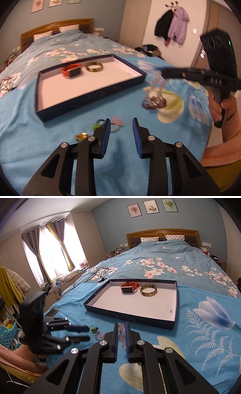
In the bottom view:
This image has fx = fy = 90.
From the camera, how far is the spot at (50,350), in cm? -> Approximately 11.4 cm.
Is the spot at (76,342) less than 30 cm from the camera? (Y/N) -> Y.
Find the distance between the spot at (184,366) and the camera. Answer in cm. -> Approximately 4.4 cm.
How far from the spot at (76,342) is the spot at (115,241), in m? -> Approximately 2.884 m.
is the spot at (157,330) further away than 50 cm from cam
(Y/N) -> N.
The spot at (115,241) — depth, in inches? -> Approximately 92.1 in.
